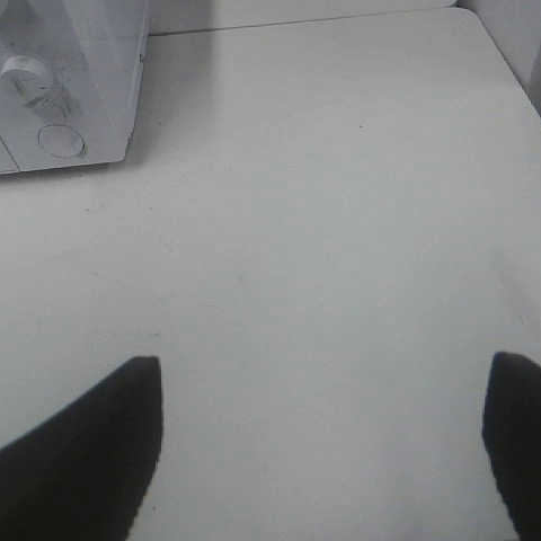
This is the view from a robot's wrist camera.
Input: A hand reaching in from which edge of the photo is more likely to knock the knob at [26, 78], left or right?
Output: left
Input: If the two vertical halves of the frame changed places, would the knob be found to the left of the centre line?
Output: no
